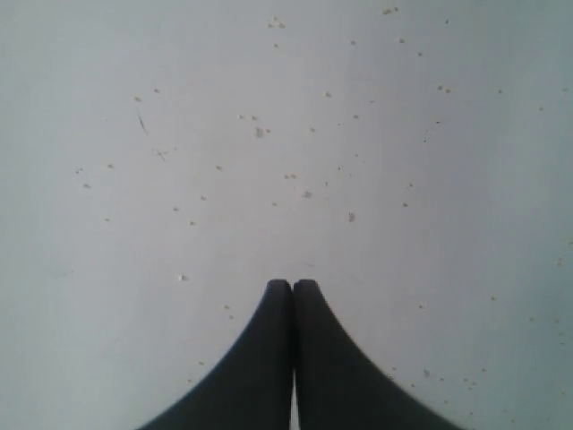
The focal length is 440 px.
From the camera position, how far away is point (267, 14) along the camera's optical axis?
0.637 feet

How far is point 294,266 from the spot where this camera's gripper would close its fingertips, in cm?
9.7

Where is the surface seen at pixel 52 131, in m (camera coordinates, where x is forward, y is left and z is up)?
(0.194, 0.101, 0.028)

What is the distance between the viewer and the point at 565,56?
0.211 m

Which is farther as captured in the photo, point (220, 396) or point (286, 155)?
point (286, 155)

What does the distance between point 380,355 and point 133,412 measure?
12.7 cm

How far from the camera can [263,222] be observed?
0.211m

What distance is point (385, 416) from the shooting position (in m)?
0.061

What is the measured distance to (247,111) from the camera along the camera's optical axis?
0.201 meters

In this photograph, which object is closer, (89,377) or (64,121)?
(64,121)

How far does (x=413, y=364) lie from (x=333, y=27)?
6.83 inches

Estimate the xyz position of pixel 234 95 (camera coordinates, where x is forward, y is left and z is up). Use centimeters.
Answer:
(19.9, 2.3, 4.5)

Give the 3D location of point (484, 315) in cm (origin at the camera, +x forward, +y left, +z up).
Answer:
(23.3, -10.5, -6.3)

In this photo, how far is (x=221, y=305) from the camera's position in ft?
0.709

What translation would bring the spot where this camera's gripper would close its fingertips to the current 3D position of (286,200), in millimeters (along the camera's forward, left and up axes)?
(91, 1, 29)

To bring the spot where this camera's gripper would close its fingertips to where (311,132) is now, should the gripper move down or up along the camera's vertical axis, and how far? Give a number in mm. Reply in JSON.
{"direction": "up", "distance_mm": 61}

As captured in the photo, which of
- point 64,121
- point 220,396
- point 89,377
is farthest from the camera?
point 89,377

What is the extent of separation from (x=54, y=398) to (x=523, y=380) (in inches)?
9.58

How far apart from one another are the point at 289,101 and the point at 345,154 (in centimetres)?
3.6

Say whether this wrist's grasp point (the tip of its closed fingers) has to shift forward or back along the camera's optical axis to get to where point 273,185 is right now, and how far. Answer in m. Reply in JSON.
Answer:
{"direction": "forward", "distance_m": 0.089}

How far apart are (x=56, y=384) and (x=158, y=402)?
0.049m

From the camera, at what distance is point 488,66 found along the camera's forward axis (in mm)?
209

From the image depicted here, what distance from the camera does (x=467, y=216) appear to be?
222 mm

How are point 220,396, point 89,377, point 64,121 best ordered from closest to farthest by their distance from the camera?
1. point 220,396
2. point 64,121
3. point 89,377

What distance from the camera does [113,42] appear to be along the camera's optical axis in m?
0.190

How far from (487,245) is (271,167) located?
4.63 inches
